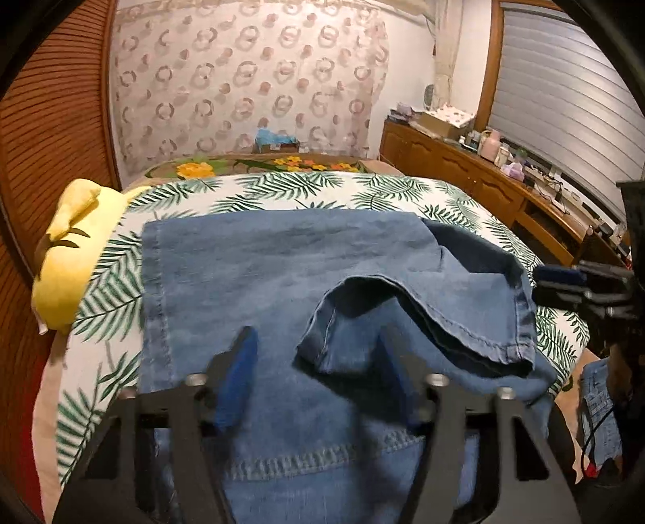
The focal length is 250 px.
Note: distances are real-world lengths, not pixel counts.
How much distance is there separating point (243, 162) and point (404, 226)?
1.128 meters

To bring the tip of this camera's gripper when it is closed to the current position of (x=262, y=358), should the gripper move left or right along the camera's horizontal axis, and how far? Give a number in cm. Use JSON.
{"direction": "left", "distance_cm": 3.0}

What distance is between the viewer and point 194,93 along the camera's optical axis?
129.6cm

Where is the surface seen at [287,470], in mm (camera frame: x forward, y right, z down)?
(91, -13, 96)

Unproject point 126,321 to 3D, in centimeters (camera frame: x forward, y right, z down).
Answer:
(15.5, -15.1, 4.0)

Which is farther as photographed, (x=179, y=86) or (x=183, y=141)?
(x=183, y=141)

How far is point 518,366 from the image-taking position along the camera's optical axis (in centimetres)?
12.0

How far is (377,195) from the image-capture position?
1.215 feet

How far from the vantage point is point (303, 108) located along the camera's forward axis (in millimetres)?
1647

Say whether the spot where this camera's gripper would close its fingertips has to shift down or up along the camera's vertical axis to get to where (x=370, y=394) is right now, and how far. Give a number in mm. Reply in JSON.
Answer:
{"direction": "down", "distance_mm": 34}

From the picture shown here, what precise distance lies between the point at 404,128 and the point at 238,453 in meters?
2.151

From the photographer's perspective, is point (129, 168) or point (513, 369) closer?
point (513, 369)

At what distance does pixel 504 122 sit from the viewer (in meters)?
1.162

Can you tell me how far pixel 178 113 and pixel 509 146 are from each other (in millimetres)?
2384

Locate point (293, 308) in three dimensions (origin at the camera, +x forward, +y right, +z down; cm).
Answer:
(16.0, -1.4, 2.4)

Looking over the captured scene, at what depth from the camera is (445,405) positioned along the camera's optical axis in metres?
0.061

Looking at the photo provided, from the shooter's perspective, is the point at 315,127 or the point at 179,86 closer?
the point at 179,86

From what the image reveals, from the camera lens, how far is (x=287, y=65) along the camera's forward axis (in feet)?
4.499

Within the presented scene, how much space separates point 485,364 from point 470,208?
39.0 cm

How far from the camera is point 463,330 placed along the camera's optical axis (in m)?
0.130

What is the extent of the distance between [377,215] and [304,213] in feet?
0.228

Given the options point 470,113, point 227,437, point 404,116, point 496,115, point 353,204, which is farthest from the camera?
point 404,116

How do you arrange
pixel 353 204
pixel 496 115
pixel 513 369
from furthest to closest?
pixel 496 115 > pixel 353 204 > pixel 513 369

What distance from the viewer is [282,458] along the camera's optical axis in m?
0.096

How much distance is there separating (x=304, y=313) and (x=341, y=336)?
0.115 ft

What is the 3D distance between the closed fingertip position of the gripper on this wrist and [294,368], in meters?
0.022

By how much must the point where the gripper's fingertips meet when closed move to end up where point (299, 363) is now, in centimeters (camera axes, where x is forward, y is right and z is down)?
(0.3, -0.9, 1.7)
